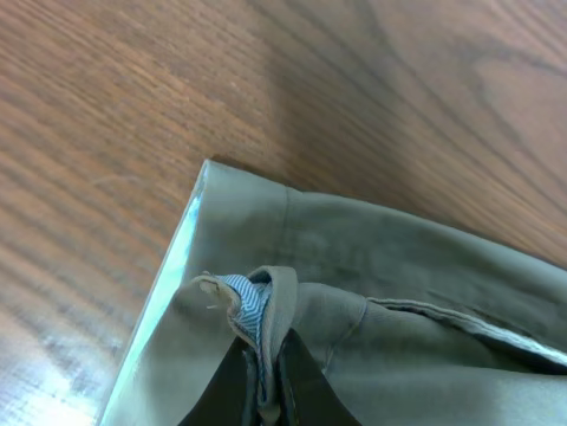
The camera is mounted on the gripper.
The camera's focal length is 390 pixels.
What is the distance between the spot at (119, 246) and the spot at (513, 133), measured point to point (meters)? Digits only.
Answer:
0.225
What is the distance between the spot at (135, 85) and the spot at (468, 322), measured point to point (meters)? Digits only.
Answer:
0.203
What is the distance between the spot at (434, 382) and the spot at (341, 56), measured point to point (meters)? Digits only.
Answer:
0.174
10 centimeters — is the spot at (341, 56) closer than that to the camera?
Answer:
No.
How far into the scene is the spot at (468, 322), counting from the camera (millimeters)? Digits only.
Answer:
200
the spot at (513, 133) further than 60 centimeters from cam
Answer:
No.
